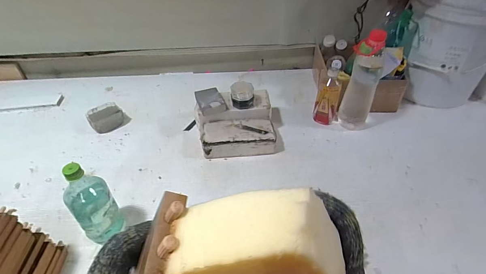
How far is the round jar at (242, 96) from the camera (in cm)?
83.7
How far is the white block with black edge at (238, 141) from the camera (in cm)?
83.4
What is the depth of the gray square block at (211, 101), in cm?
84.8
